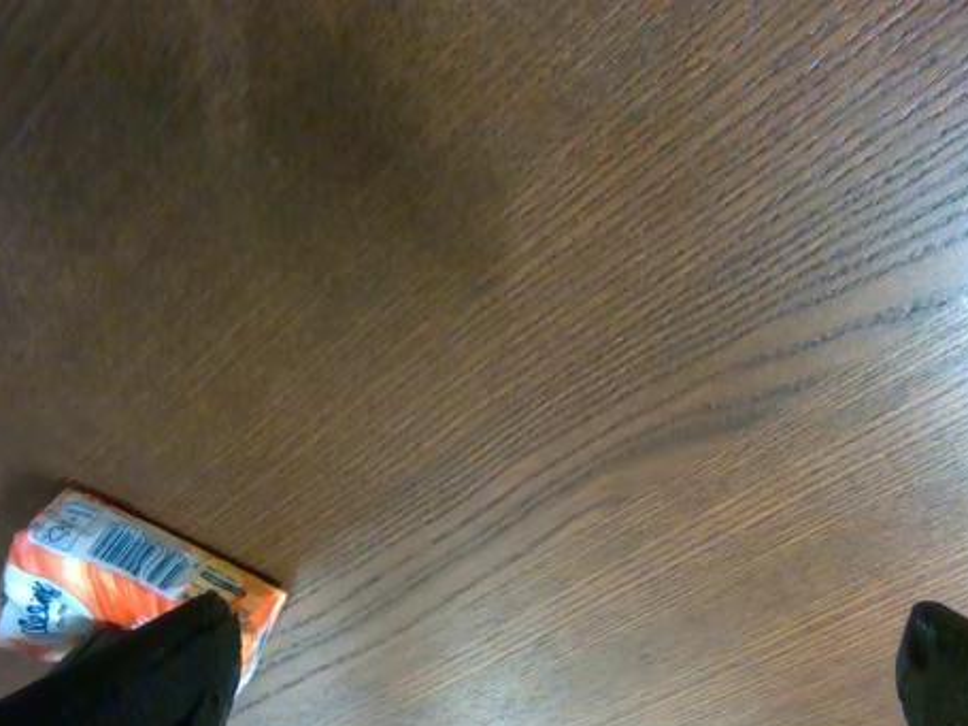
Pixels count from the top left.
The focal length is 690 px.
1. How far away along the pointing direction is the orange barcoded pack at column 101, row 571 from the gripper fingertips?
1) 85 mm
2) 40 mm
1)
2. Which side of the fingers is the orange barcoded pack at column 101, row 571 on, and how far over?
1) right by 135 mm
2) left by 135 mm
2)
